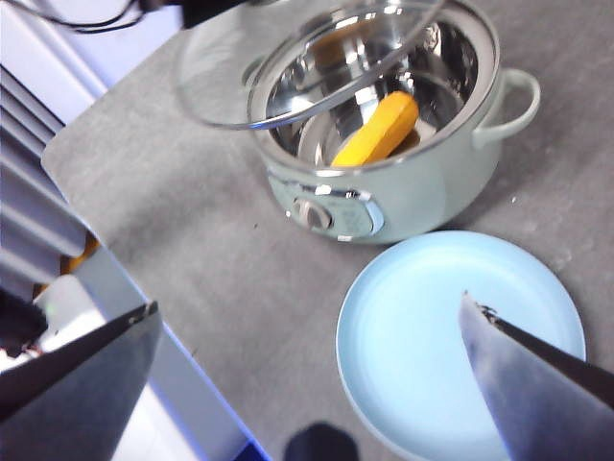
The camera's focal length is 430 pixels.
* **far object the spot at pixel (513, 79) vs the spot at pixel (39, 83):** the spot at pixel (39, 83)
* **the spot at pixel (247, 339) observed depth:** 45.3 cm
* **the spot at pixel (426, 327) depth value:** 40.0 cm
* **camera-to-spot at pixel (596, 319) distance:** 36.5 cm
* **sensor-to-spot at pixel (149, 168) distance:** 65.2 cm
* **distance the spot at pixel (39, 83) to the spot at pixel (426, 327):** 147.4 cm
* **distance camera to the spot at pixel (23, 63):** 131.1 cm
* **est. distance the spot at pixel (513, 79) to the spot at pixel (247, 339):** 35.0 cm
